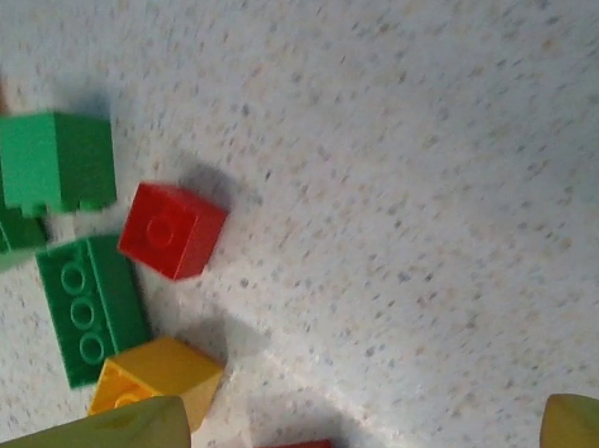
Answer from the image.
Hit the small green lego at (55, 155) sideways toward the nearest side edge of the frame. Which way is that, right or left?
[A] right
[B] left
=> B
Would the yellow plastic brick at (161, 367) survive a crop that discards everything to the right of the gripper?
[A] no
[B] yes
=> B
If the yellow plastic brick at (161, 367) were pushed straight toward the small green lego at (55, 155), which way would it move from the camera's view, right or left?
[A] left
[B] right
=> A
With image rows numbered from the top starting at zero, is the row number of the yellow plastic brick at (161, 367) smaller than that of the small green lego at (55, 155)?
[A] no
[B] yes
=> A
